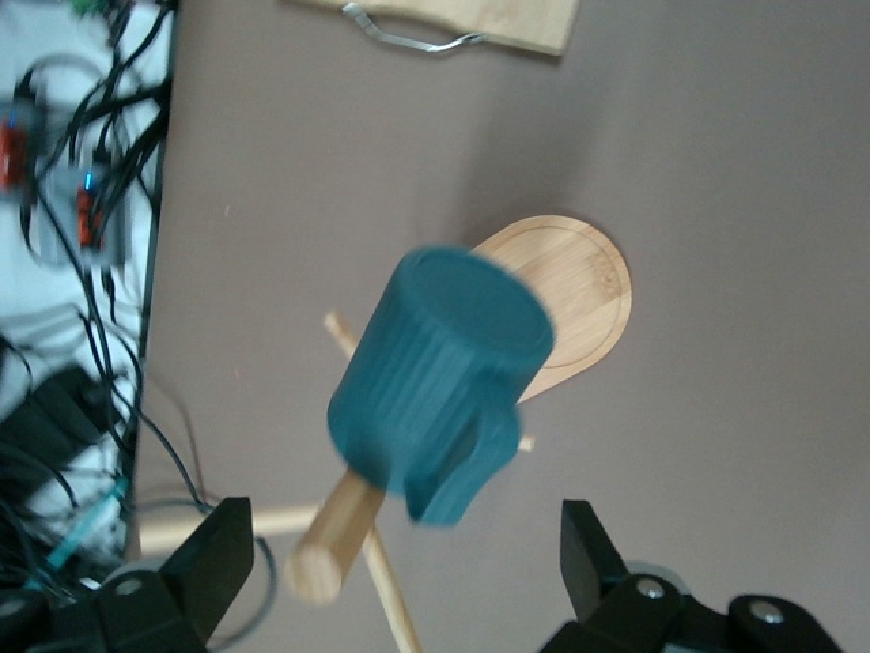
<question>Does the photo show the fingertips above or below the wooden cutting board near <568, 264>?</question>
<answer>below</answer>
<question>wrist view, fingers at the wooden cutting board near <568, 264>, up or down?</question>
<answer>up</answer>
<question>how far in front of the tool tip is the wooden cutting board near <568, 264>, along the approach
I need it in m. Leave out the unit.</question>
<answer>0.280</answer>
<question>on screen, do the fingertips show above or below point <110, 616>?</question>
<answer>above</answer>
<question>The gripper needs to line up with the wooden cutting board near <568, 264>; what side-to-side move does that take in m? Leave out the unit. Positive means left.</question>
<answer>-0.117</answer>
